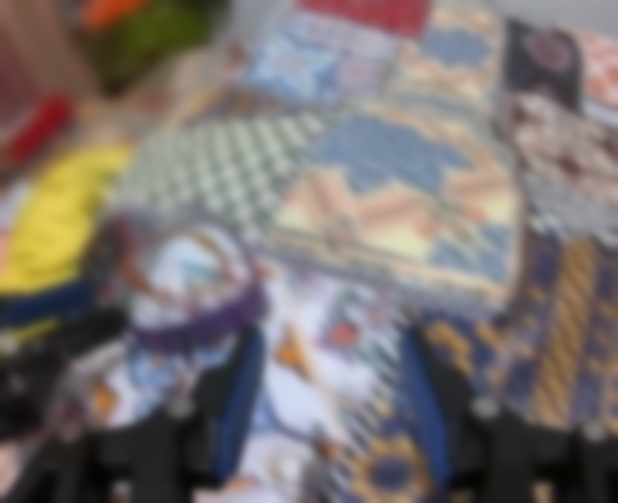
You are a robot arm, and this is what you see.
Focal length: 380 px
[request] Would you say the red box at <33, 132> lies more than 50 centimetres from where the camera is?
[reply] Yes.
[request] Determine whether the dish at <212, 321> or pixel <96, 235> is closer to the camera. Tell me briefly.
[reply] The dish at <212, 321>, I think.
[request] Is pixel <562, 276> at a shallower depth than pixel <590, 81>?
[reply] Yes.
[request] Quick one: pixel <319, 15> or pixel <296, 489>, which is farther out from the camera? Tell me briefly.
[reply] I think pixel <319, 15>.
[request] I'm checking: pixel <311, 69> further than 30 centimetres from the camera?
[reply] Yes.
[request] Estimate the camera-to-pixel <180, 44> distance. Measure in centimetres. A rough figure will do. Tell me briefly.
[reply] Looks like 143 centimetres.
